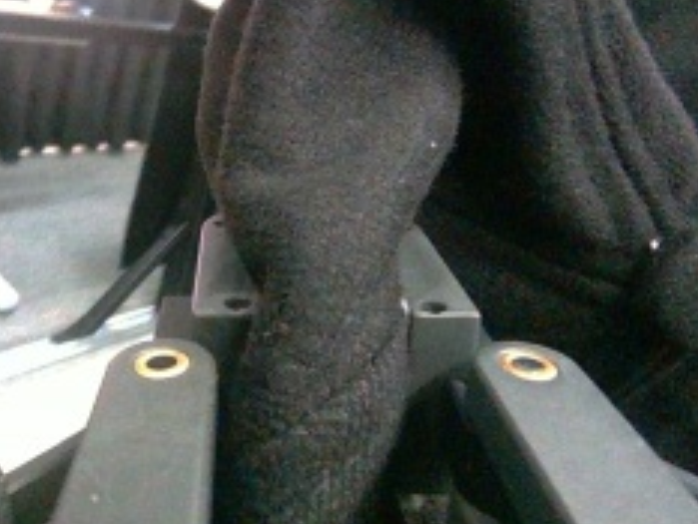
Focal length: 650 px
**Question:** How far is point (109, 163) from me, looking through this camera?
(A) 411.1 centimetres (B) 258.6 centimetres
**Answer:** B

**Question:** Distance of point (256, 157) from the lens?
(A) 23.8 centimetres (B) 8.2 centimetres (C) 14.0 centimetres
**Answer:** B

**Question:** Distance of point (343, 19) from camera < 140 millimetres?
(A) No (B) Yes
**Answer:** B

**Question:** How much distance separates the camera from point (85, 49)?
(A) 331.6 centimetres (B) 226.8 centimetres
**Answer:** B

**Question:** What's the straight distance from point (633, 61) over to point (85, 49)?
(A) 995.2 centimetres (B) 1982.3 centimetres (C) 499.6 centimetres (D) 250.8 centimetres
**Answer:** D

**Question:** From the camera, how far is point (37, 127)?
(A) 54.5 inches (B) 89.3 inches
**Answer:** B

